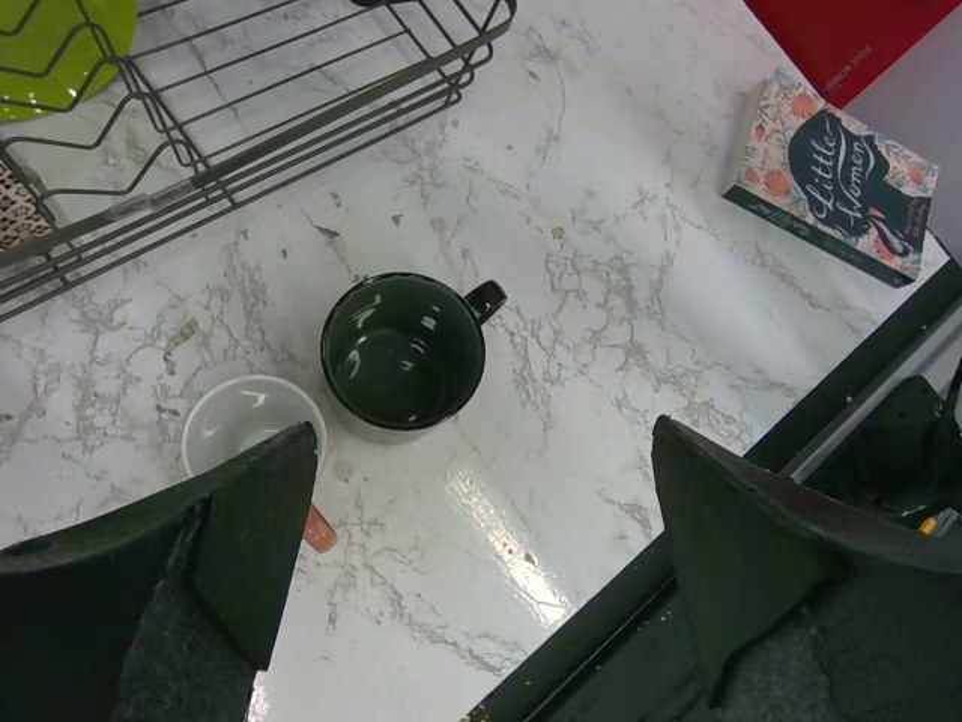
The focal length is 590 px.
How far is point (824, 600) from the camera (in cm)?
7.3
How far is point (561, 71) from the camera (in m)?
0.518
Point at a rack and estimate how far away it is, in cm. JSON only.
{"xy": [235, 98], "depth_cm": 43.1}
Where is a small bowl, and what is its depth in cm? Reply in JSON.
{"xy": [242, 412], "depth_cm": 31.5}
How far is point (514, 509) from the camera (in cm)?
40.3
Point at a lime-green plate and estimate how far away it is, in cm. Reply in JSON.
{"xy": [27, 51], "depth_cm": 34.9}
